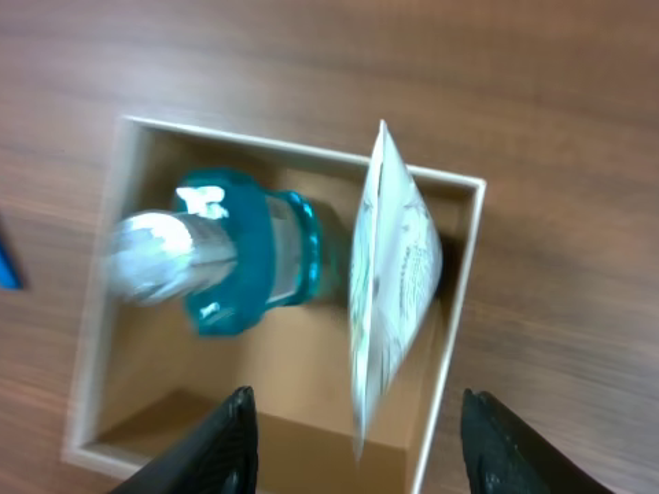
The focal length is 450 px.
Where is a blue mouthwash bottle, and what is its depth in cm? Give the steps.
Pixel: (245, 253)
Edge pixels: (202, 333), (256, 184)
Size in the image = sqrt((256 - 202)^2 + (333 - 184)^2) = 158 px
Actual size: about 7.2 cm
Distance = focal length * actual size / size in the image = 450 * 7.2 / 158 = 20.5 cm
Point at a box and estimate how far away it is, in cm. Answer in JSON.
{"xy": [159, 372], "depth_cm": 31.1}
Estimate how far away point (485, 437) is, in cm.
7.8
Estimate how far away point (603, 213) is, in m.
0.30
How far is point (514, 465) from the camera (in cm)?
6.5
